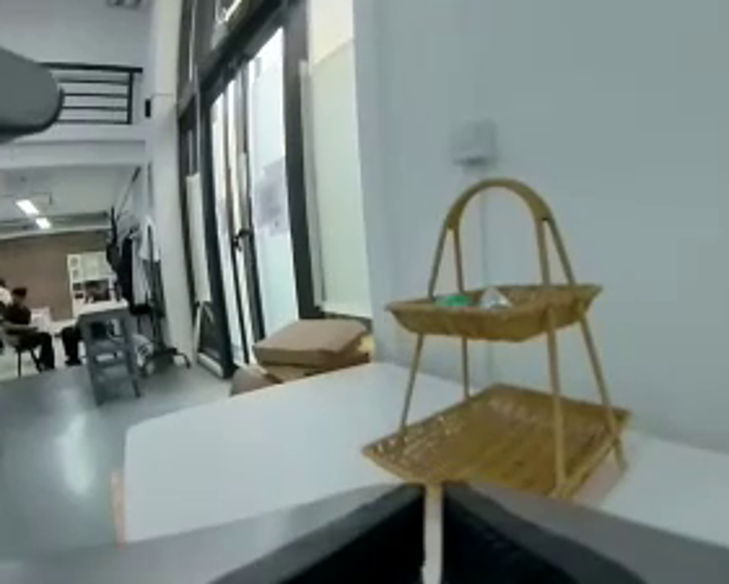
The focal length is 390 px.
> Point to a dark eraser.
I can't spot any dark eraser.
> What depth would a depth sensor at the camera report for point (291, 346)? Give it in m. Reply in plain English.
The picture puts point (291, 346) at a depth of 1.07 meters.
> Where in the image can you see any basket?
(504, 398)
